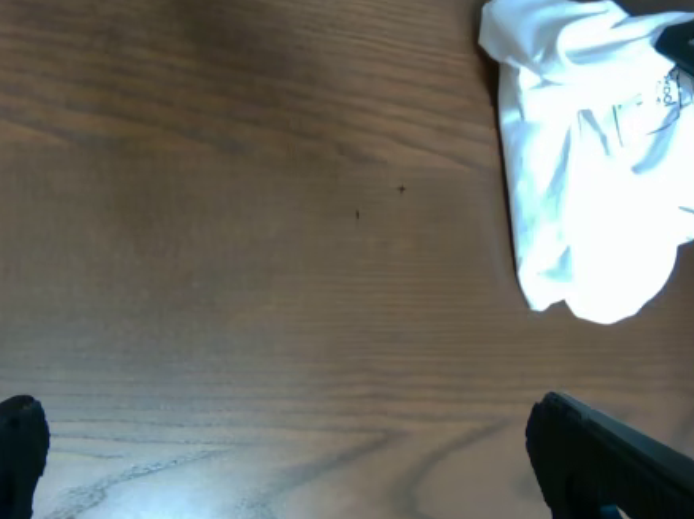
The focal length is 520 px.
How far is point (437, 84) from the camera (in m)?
0.375
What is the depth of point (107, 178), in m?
0.305
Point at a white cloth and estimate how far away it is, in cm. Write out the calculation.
Location: (609, 119)
Edges: (589, 4), (639, 308)
Apparent size = √((639 - 589)² + (308 - 4)²) = 308 px
Real size ≈ 21.9 cm
Depth = focal length · real size / apparent size = 520 · 21.9 / 308 = 37.0 cm
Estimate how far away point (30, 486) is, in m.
0.091
